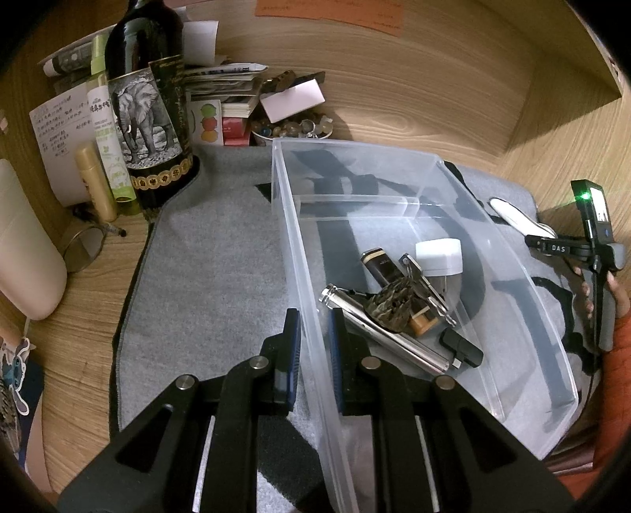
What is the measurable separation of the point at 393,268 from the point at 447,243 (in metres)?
0.048

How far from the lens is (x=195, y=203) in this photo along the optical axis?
0.196 meters

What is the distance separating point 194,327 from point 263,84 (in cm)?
25.1

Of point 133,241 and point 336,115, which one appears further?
point 336,115

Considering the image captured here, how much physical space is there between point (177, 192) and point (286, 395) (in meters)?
0.192

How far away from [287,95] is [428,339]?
28.0 cm

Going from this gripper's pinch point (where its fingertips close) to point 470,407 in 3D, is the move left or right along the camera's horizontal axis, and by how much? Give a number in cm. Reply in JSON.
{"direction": "right", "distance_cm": 4.7}

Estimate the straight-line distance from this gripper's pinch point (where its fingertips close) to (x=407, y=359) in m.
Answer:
0.071

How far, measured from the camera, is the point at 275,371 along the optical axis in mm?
75

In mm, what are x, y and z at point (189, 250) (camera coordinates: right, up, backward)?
(-103, 8, -179)

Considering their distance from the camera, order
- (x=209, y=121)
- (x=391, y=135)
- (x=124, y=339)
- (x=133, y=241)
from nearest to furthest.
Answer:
1. (x=124, y=339)
2. (x=133, y=241)
3. (x=209, y=121)
4. (x=391, y=135)

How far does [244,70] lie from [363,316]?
0.807 feet

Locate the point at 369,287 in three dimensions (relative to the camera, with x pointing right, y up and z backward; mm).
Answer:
(42, -21, -184)

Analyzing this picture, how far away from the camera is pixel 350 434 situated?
0.119 m

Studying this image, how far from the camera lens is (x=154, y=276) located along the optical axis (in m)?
0.160

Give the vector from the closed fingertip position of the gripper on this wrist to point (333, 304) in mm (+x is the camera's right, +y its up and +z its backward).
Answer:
(12, 5, -28)

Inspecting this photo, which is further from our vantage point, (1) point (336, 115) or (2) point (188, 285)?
(1) point (336, 115)

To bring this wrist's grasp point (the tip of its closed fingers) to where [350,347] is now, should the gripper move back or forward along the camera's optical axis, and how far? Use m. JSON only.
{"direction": "back", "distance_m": 0.042}

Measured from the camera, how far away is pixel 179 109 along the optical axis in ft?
0.466

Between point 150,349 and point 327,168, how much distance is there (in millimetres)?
193

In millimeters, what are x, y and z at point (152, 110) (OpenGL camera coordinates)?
(-118, 108, -120)

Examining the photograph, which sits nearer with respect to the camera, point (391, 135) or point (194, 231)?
point (194, 231)

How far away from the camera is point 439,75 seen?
26.4 cm

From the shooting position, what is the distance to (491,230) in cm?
15.1

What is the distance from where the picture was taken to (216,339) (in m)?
0.142

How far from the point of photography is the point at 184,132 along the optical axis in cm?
16.1

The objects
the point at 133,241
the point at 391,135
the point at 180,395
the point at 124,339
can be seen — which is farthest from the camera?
the point at 391,135
